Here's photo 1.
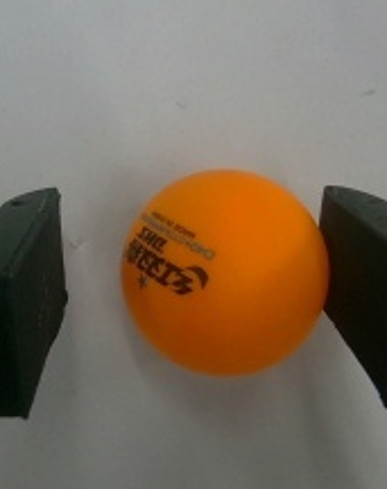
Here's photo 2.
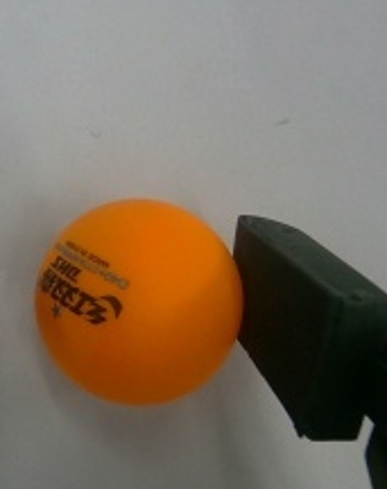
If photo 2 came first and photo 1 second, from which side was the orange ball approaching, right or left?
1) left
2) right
1)
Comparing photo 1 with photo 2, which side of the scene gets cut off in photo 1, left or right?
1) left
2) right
2)
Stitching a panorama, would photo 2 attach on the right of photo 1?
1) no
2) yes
2)
